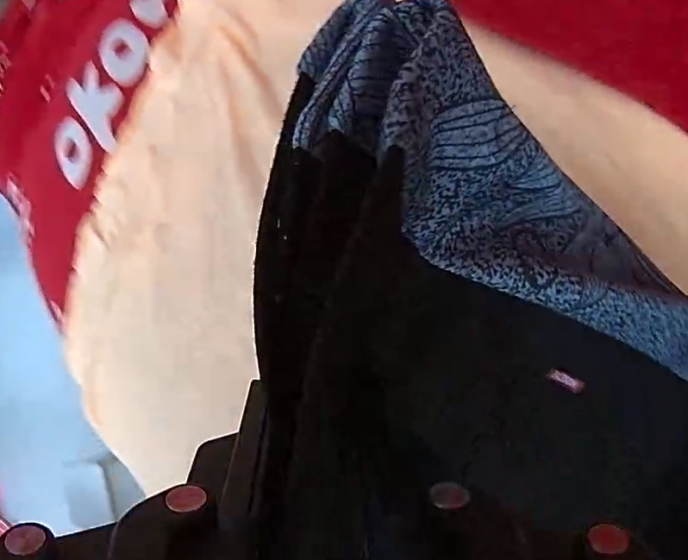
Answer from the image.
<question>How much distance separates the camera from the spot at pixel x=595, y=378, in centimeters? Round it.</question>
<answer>16 centimeters.</answer>
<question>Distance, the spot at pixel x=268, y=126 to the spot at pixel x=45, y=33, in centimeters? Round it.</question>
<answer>64 centimeters.</answer>
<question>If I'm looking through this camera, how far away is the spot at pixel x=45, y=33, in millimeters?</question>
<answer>725 millimeters.</answer>
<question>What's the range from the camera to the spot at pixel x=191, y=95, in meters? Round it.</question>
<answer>0.44 meters.</answer>
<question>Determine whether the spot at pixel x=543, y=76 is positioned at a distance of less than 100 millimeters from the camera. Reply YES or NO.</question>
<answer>NO.</answer>
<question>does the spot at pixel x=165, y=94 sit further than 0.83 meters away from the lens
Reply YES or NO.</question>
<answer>NO.</answer>
